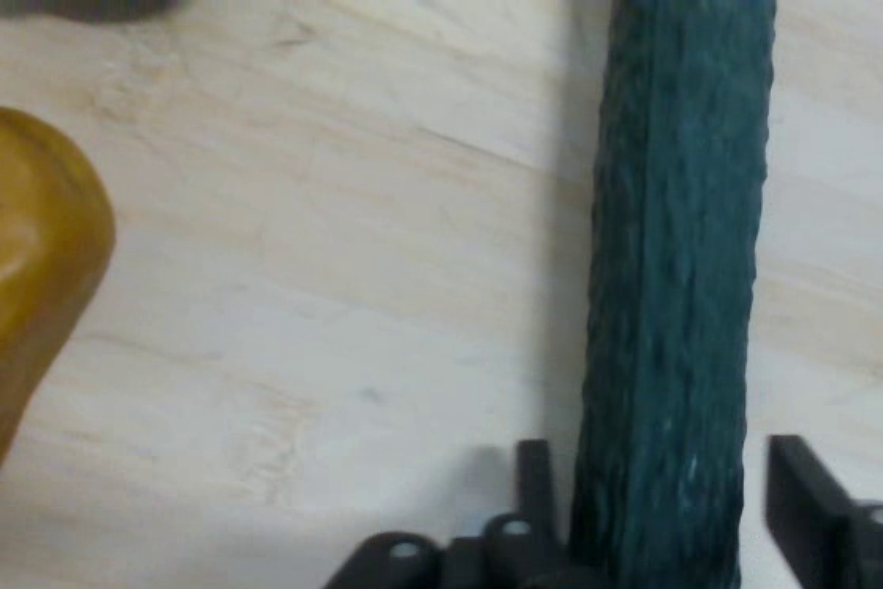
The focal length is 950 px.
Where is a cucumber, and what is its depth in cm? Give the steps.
Position in the image: (682, 239)
Opposite edges: (589, 308), (749, 319)
Apparent size = sqrt((749 - 589)^2 + (319 - 308)^2) = 160 px
Physical size ≈ 3.1 cm
Distance = focal length * physical size / apparent size = 950 * 3.1 / 160 = 18.4 cm
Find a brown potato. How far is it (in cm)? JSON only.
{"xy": [40, 269], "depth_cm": 15.8}
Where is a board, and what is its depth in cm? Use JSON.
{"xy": [317, 317], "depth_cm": 20.7}
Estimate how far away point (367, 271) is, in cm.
21.2
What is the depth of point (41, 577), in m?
0.18
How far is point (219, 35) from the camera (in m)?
0.22
